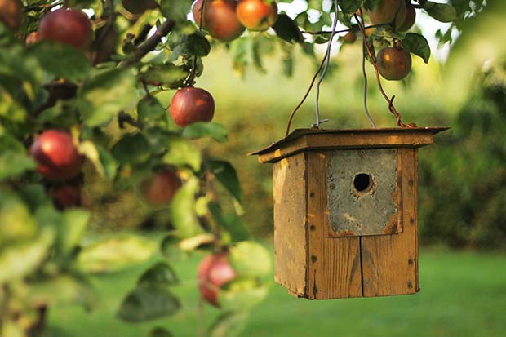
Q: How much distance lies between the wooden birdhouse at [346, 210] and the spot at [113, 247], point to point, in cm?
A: 57.2 cm
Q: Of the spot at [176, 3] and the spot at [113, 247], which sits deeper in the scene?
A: the spot at [176, 3]
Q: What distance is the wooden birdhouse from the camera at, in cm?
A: 146.6 cm
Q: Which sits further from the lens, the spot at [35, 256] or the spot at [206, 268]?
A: the spot at [206, 268]
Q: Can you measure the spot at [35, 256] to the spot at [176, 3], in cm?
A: 36.6 cm
